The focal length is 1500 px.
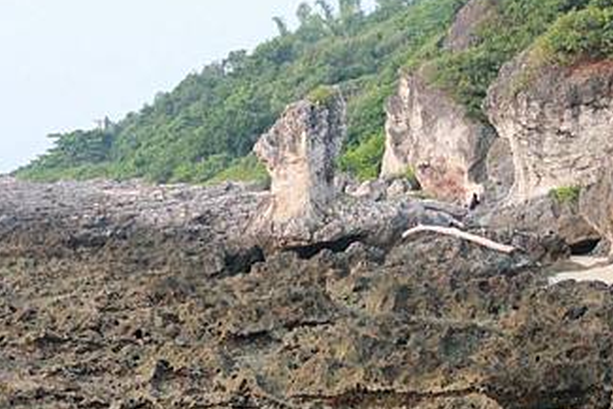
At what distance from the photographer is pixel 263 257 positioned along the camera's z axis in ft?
88.6

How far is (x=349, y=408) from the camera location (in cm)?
1352

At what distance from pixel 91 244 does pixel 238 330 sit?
53.8 feet

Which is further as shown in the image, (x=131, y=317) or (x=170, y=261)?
(x=170, y=261)

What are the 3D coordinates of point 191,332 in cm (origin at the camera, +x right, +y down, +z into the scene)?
(-134, 150, 1751)

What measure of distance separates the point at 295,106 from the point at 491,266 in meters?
7.75

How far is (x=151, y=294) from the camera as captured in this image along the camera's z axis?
68.0 ft

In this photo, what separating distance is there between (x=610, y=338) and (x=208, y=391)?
4.01m

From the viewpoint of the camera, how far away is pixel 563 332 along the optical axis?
15323mm

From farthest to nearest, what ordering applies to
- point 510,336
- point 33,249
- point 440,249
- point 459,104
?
point 459,104
point 33,249
point 440,249
point 510,336

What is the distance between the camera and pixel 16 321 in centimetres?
1869

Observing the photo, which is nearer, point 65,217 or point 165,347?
point 165,347

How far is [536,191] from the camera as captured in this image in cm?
3235

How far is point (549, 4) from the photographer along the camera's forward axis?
40.1 meters

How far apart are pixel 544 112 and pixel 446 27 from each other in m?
31.0

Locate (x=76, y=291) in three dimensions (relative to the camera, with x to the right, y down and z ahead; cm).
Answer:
(-345, 130, 2247)

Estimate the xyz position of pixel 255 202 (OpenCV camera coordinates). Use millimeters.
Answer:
(-1371, -50, 40483)

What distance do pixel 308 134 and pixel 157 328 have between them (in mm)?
11854

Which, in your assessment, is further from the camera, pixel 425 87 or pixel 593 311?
pixel 425 87

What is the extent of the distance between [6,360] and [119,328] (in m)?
2.25

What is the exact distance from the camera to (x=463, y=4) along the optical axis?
59.7 meters

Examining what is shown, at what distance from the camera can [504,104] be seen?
3257cm

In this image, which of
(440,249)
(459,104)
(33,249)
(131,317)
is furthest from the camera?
(459,104)
